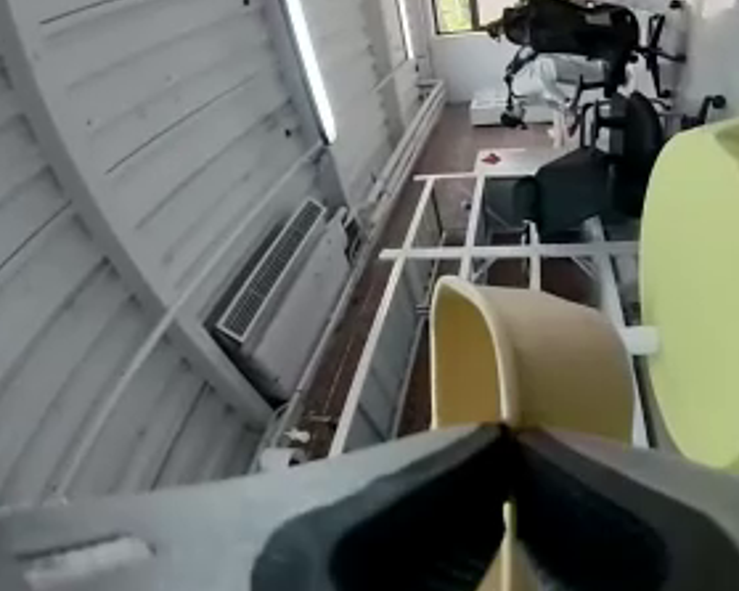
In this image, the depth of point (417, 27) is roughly 4.72 m.
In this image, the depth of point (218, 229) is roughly 2.74 m.
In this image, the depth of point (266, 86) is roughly 3.01 m.
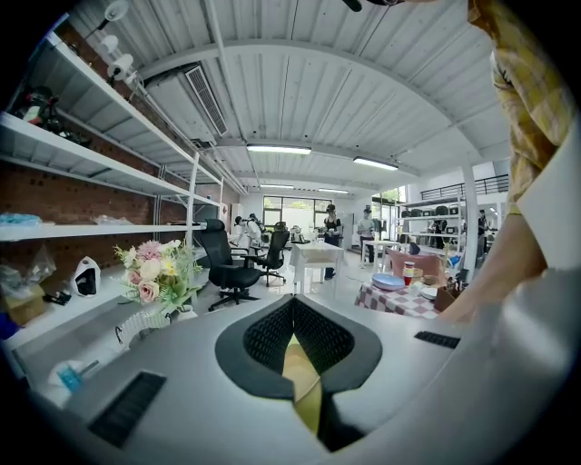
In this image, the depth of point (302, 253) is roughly 1.78 m.
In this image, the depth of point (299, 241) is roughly 2.38 m.
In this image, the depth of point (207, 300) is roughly 1.70 m.
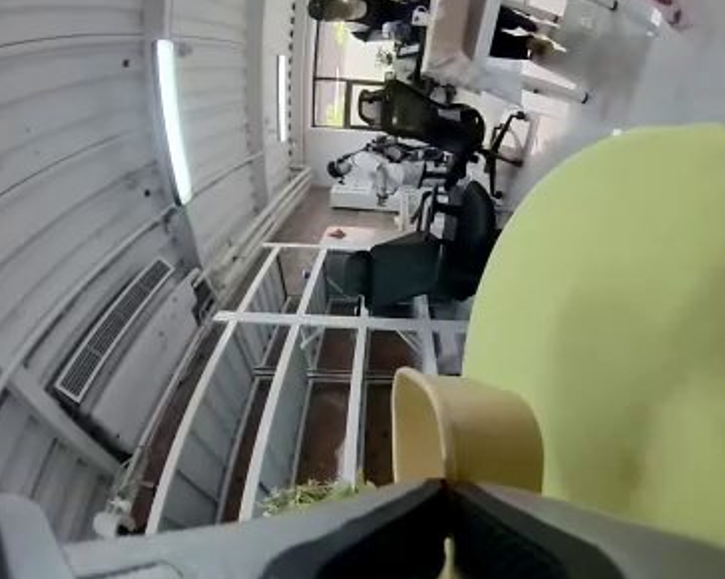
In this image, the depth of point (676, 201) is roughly 0.11 m.
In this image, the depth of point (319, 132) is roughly 5.36 m.
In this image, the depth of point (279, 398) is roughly 1.61 m.
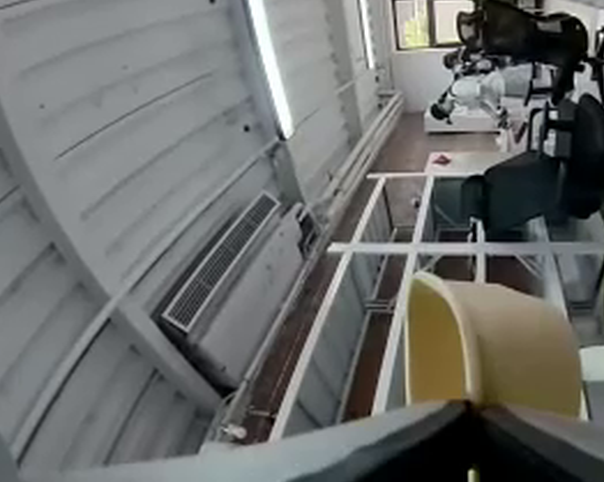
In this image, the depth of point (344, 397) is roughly 2.27 m.
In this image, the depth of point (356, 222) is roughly 3.95 m.
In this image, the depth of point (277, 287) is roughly 3.03 m.
